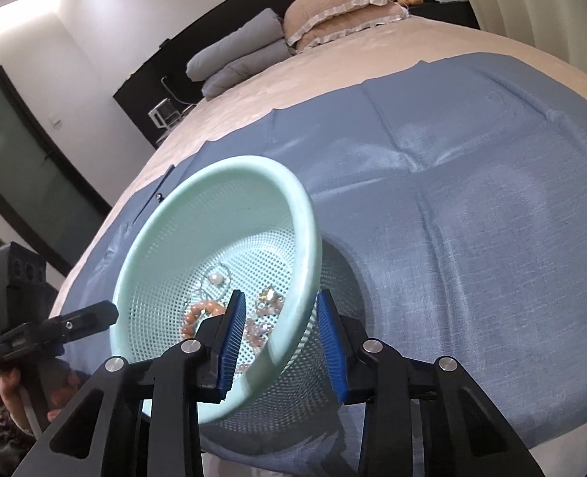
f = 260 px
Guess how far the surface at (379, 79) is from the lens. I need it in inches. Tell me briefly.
The distance between the lens and the surface at (379, 79) is 16.1 inches.
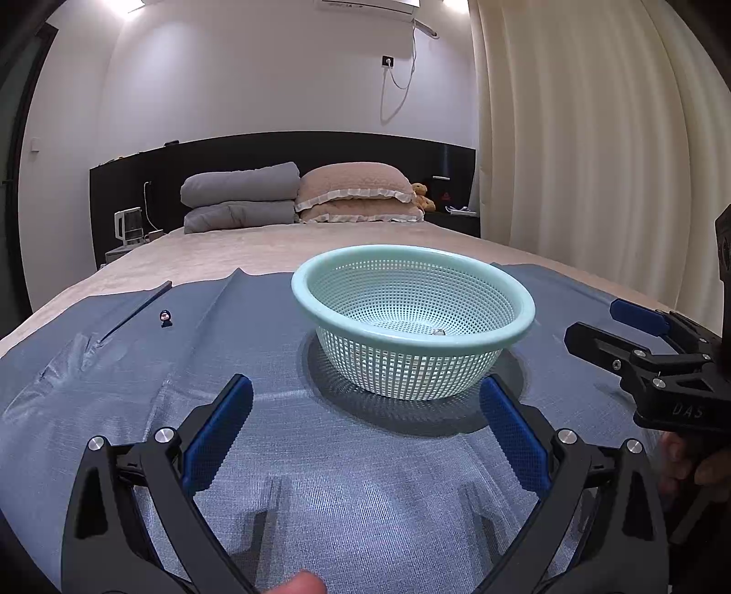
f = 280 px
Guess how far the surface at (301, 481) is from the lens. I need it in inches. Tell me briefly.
The distance between the lens and the surface at (301, 481) is 5.0 inches.
